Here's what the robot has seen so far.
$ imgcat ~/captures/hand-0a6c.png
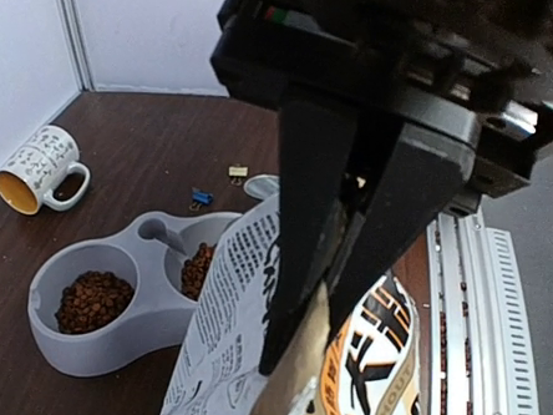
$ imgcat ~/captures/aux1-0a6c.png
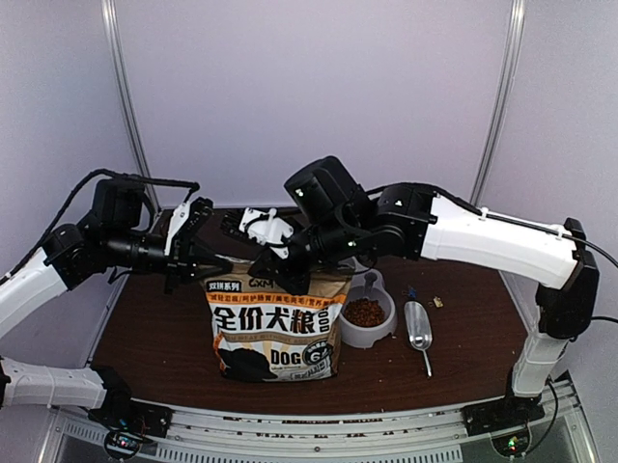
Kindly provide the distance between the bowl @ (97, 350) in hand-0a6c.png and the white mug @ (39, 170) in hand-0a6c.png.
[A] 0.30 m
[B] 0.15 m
[A]
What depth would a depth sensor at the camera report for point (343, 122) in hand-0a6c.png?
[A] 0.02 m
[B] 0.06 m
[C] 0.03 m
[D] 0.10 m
[D]
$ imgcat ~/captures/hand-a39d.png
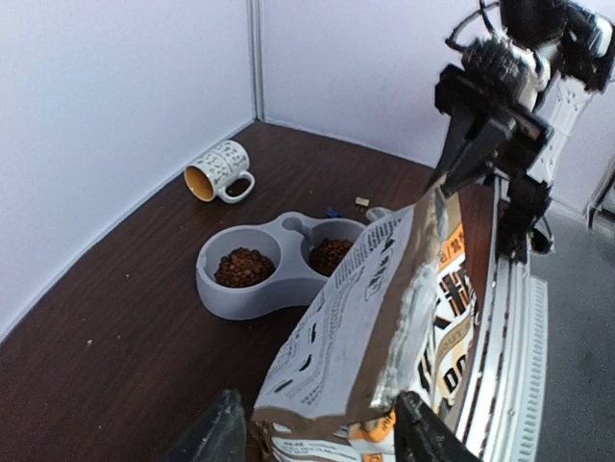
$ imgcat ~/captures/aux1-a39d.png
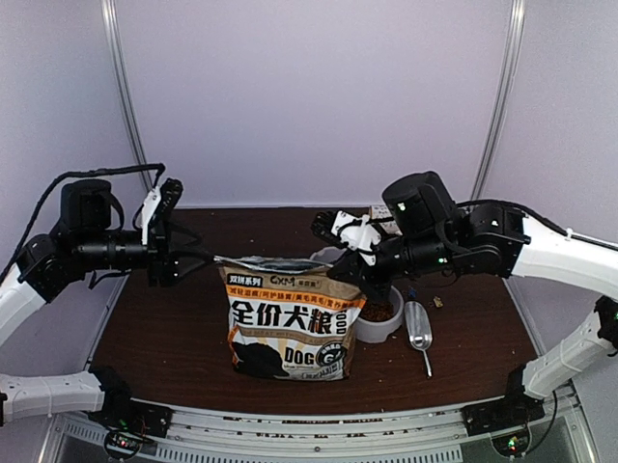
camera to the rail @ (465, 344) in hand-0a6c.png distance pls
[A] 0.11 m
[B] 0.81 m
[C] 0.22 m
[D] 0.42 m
[D]
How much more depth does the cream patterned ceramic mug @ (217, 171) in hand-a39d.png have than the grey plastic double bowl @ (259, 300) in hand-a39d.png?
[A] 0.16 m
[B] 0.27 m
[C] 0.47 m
[A]
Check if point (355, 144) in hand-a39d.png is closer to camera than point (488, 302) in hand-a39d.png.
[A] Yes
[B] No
[B]
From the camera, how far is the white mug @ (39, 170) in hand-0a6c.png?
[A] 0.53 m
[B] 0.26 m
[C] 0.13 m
[A]
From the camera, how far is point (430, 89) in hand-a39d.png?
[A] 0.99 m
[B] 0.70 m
[B]
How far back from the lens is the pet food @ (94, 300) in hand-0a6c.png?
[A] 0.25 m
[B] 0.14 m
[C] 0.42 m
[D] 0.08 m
[C]
